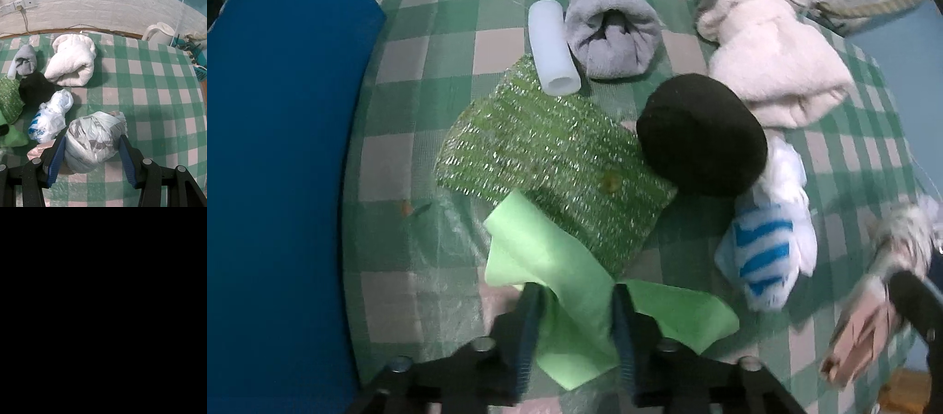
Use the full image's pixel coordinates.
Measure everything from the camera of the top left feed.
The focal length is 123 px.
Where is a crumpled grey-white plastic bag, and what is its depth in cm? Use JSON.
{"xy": [95, 138], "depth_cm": 10.9}
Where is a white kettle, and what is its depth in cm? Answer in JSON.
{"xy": [161, 31], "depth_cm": 48.1}
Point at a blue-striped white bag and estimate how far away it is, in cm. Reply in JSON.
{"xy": [51, 117], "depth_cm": 16.8}
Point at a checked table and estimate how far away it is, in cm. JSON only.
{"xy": [157, 97], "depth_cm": 22.8}
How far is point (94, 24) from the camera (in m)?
0.688
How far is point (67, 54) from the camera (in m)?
0.171
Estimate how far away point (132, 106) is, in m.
0.223
